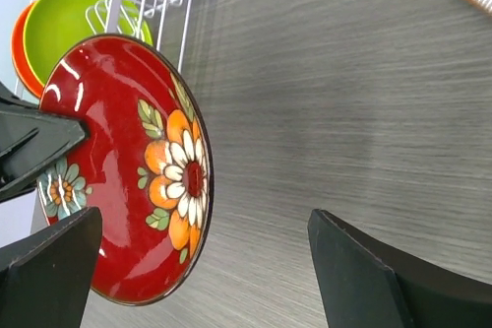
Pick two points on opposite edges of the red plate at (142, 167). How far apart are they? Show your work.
True size ≈ 14.6 cm
Edge pixels: (123, 303), (129, 37)
Size in the image = √((129 − 123)² + (303 − 37)²) = 266 px
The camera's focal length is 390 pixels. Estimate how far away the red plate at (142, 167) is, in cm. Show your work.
Depth = focal length × true size ÷ size in the image = 390 × 14.6 ÷ 266 = 21.4 cm
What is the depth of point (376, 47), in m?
0.261
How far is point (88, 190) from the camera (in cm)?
24.8
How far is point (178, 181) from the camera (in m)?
0.201
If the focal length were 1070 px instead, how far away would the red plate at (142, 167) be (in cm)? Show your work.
Depth = focal length × true size ÷ size in the image = 1070 × 14.6 ÷ 266 = 58.7 cm
